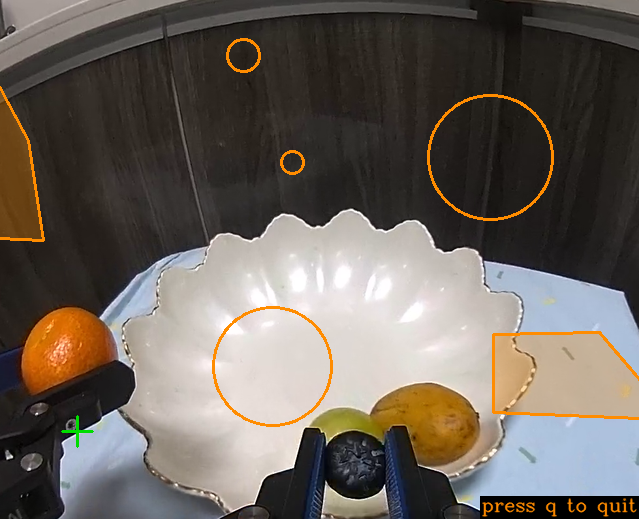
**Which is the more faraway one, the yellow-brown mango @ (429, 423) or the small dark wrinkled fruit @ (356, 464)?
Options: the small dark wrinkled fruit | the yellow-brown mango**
the yellow-brown mango

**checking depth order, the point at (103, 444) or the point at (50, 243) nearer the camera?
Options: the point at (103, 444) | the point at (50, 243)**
the point at (103, 444)

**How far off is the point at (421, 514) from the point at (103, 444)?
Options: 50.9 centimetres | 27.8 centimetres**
27.8 centimetres

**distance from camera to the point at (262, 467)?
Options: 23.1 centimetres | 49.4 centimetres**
23.1 centimetres

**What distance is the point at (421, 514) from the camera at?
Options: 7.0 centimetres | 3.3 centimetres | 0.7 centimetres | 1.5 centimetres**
7.0 centimetres

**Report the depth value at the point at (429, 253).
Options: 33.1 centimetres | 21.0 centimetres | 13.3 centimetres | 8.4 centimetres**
33.1 centimetres

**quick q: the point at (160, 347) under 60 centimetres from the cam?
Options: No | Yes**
Yes

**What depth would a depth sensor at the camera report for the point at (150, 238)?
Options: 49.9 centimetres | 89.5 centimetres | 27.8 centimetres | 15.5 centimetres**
49.9 centimetres

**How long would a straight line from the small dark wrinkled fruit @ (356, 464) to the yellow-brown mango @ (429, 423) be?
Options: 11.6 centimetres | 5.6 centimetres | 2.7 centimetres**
11.6 centimetres

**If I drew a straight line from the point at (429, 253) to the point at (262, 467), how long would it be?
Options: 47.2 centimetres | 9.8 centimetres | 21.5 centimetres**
21.5 centimetres

